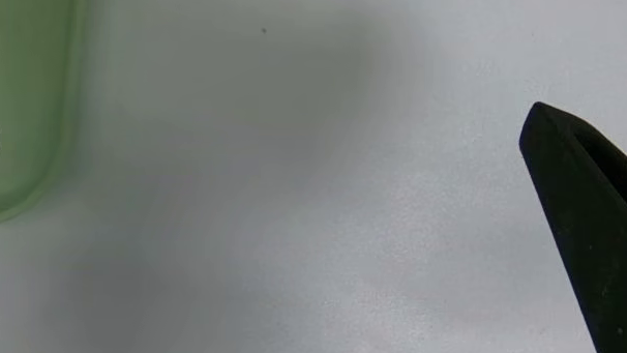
> Range to the surface at <119, 138>?
A. 0.076 m
B. 0.128 m
C. 0.214 m
C
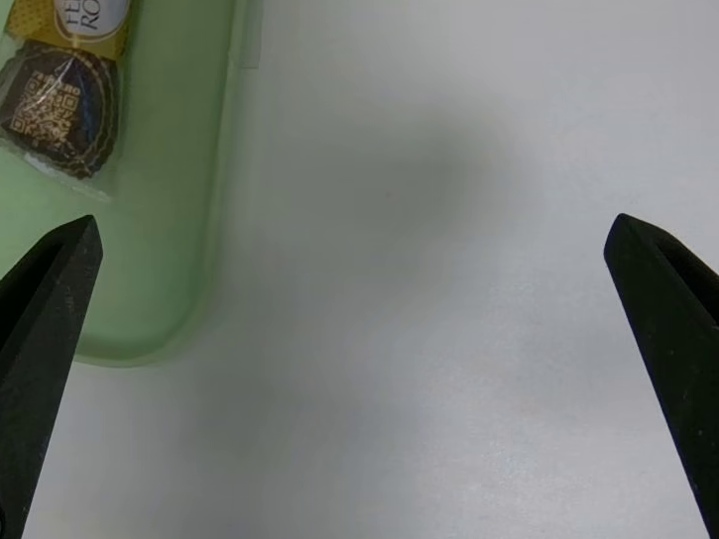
> Range to the surface at <423, 495>?
A. 0.235 m
B. 0.143 m
C. 0.087 m
A
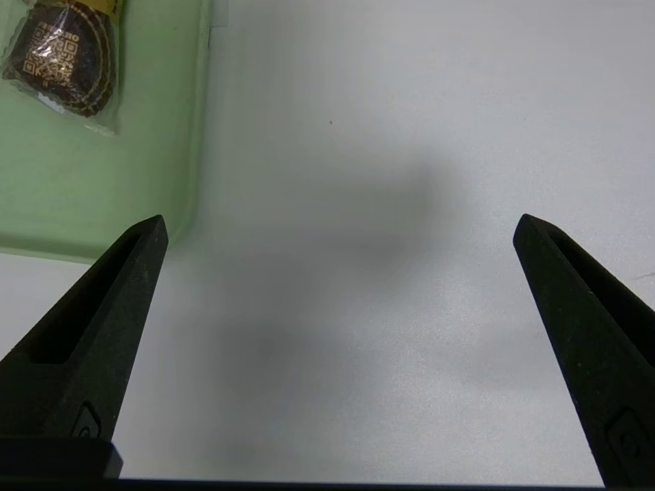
> Range to the surface at <224, 191>?
A. 0.202 m
B. 0.078 m
C. 0.125 m
D. 0.048 m
A
